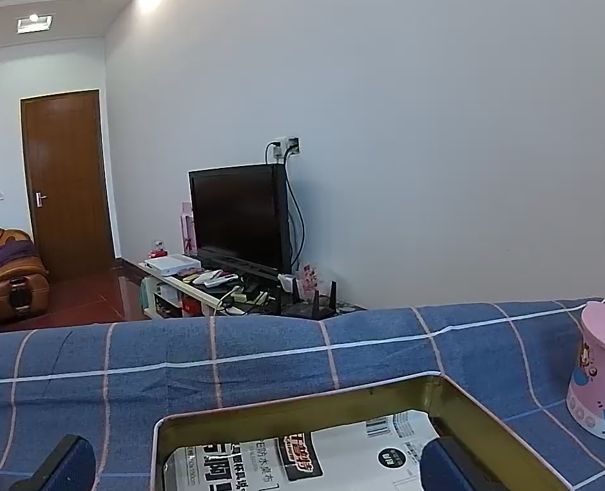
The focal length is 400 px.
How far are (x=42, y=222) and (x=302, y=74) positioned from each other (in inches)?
133.46

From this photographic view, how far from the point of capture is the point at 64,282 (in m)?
3.622

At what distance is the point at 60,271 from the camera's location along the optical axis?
146.18 inches

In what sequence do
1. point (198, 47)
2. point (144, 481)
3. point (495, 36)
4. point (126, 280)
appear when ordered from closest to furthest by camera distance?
point (144, 481), point (495, 36), point (198, 47), point (126, 280)

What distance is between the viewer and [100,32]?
11.882 feet

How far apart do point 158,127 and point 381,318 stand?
2897 millimetres

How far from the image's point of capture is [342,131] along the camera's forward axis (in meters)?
1.465

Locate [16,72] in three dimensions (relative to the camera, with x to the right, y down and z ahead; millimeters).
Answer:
(-2932, -2089, 3175)

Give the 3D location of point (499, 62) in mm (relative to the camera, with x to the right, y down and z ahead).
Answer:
(565, -548, 946)

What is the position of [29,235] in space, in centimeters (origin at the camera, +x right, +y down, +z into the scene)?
(-281.6, -24.0, 344.1)

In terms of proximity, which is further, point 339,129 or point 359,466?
point 339,129

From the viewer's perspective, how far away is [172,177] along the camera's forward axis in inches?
106.07

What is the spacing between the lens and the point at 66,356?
279 millimetres

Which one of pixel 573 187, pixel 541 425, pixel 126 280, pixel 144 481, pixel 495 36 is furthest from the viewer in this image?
pixel 126 280

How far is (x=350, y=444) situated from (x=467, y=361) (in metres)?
0.129

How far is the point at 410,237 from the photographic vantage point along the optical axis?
1291 mm

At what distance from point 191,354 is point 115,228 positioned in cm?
430.7

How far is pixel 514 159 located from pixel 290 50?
1061 millimetres

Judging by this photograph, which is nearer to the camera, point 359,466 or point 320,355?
point 359,466

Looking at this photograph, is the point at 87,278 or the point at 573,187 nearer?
the point at 573,187

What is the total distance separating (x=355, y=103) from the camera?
1388mm

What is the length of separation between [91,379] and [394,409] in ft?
0.779

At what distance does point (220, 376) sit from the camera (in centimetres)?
28.5
